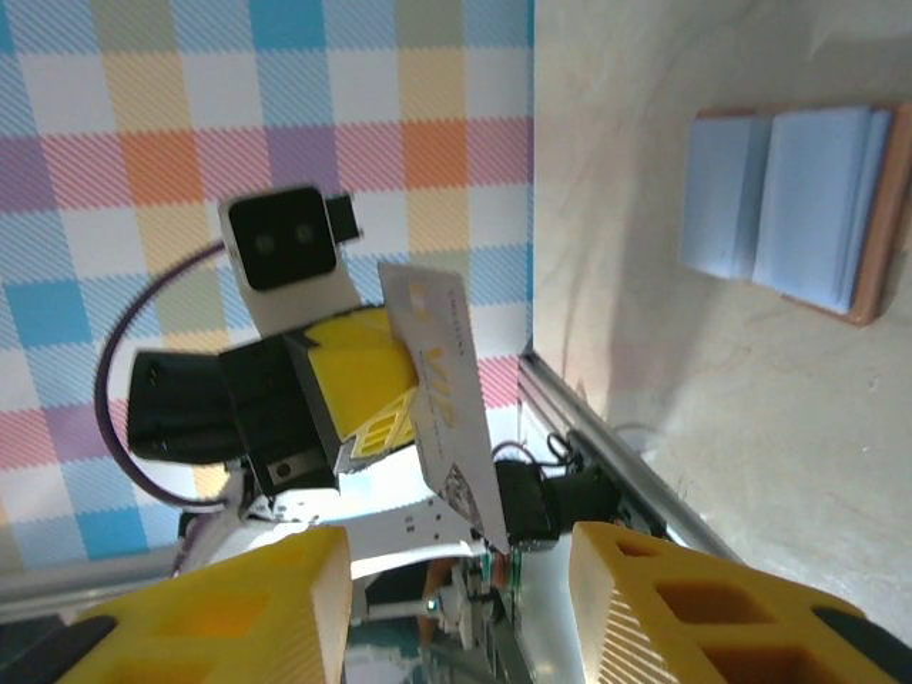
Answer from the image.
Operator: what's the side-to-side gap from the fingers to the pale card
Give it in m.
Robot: 0.004 m left
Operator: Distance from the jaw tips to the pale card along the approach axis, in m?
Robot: 0.078 m
